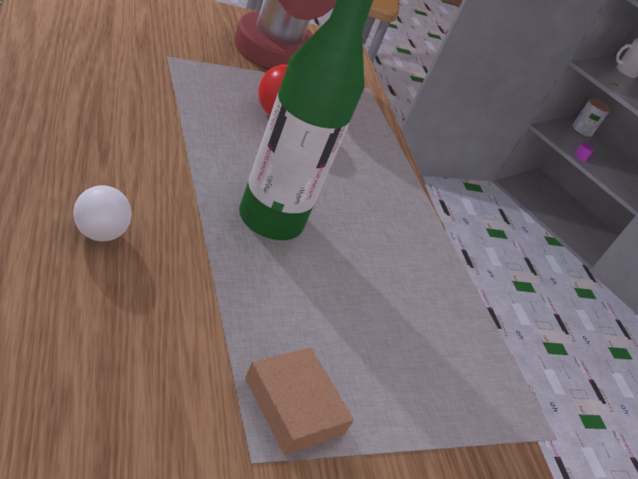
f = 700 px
Input: What's the distance from my viewpoint to the surface at 393,366 in centimeters?
Output: 68.0 cm
Input: Quick one: the box seen at 298,400 or the surface at 277,234, which is farther out from the camera?
Output: the surface at 277,234
Input: what depth is the surface at 299,397 at
Use centimeters.
Output: 58.4 cm
Input: Now determine: the ball seen at 102,213 or the surface at 592,23, which is farther from the camera?
Output: the surface at 592,23
